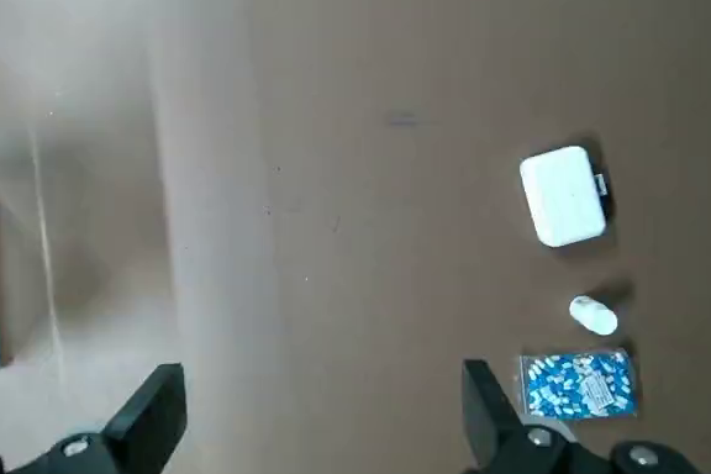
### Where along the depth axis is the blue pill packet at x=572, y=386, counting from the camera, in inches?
22.7 in

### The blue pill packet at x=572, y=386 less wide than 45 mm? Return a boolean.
False

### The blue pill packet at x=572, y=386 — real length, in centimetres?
13.5 cm

